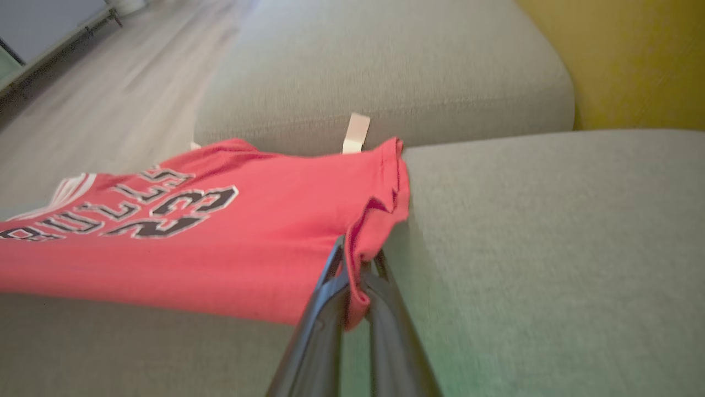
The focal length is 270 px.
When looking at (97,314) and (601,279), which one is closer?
(601,279)

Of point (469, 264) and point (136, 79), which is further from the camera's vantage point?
point (136, 79)

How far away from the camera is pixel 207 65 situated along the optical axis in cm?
134.3

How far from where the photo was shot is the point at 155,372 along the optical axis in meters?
0.152

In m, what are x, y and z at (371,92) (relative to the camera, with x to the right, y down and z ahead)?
(0.024, -0.165, 0.348)

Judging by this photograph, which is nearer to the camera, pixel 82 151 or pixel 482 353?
pixel 482 353

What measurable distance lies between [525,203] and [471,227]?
1.81 inches

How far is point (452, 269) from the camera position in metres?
0.165

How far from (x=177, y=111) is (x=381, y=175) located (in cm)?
126.5

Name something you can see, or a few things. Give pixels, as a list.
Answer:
- red garment (221, 242)

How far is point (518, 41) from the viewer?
35.9cm

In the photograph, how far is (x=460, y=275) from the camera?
0.162 metres

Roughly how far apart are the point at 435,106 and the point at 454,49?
0.093m

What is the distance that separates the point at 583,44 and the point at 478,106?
0.179m

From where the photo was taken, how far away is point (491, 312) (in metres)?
0.147

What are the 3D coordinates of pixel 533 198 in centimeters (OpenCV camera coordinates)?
(13.0, -1.6, 19.1)

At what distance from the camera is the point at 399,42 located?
1.234ft

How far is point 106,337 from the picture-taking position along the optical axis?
170 mm
